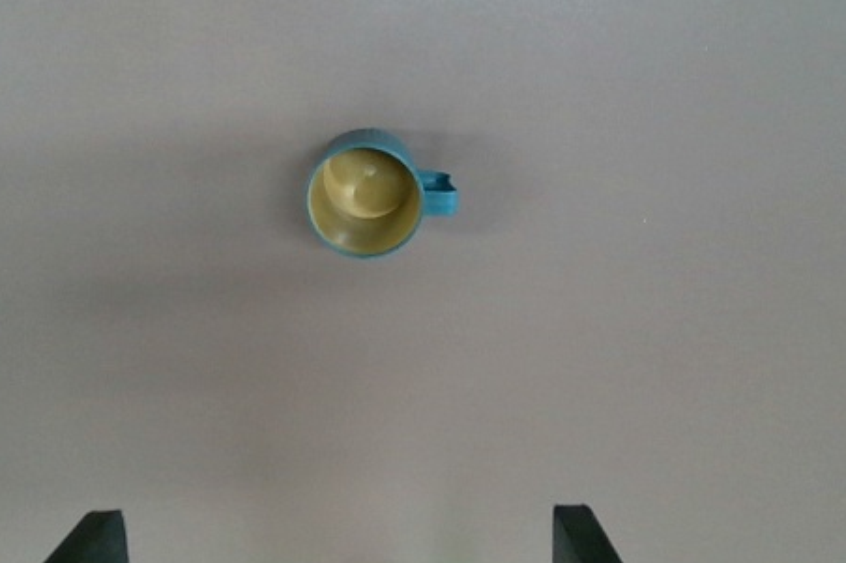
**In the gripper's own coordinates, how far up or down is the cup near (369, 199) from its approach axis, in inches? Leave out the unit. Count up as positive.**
2.2

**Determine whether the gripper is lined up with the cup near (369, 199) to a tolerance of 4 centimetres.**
no

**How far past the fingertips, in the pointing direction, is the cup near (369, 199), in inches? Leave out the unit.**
17.0

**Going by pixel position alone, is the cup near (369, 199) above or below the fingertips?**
above

